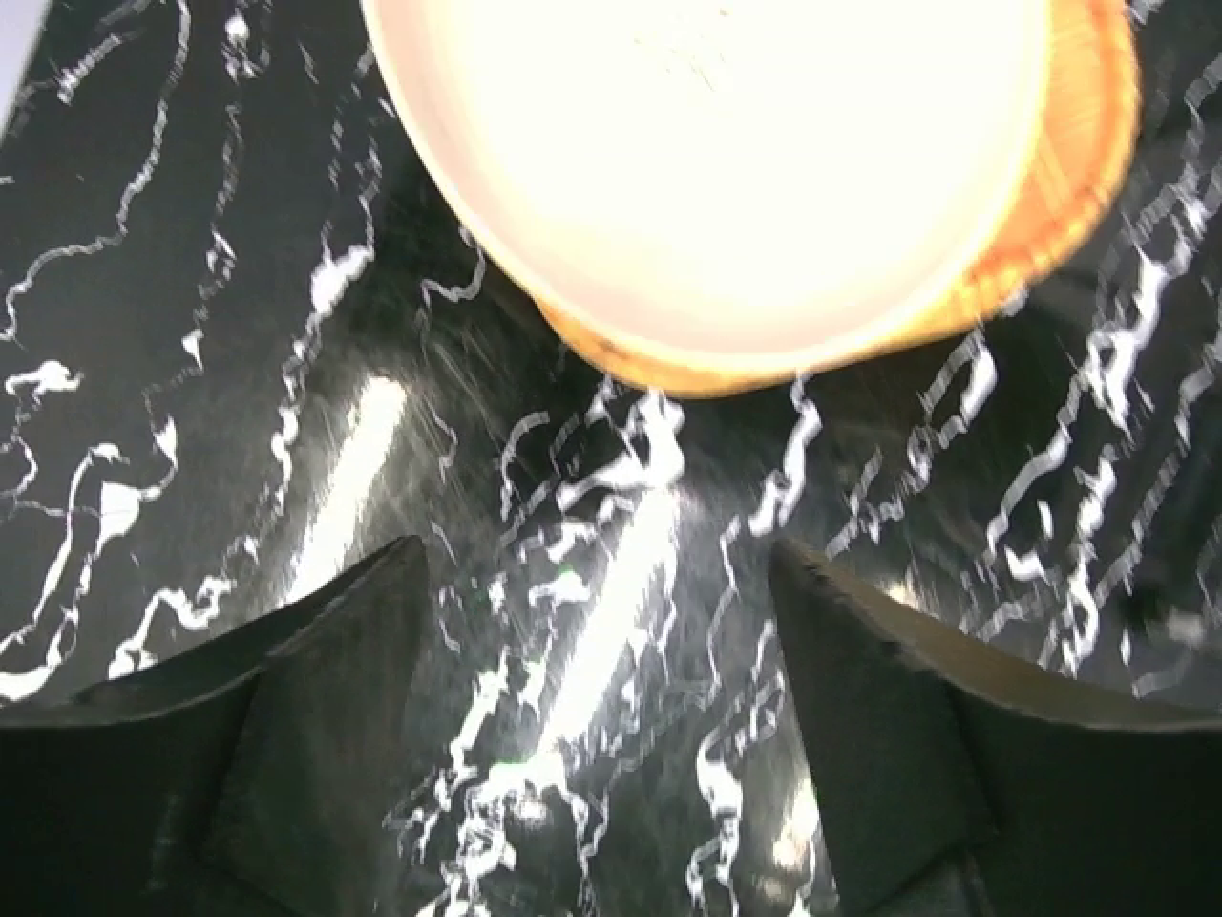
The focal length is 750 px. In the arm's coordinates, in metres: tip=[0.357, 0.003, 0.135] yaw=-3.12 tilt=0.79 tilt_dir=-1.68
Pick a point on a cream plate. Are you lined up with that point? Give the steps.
Cream plate: at (745, 186)
Going straight down, the gripper lands at: (563, 488)
Gap right in the picture ≈ 0.041 m
Gap up in the picture ≈ 0.088 m
Picture right, in the arm's axes = (cos(yaw), sin(yaw)) = (cos(-3.12), sin(-3.12)) = (-1.000, -0.022)
Picture up, in the arm's axes = (-sin(yaw), cos(yaw)) = (0.022, -1.000)
Move = gap right × picture right + gap up × picture up = 0.041 × (-1.000, -0.022) + 0.088 × (0.022, -1.000) = (-0.039, -0.089) m
Target = tip + move = (0.357, 0.003) + (-0.039, -0.089) = (0.318, -0.086) m
Distance to move = √((-0.039)² + (-0.089)²) = 0.097 m
Lined up (within 0.02 m)? 0.097 ≥ 0.02, so no
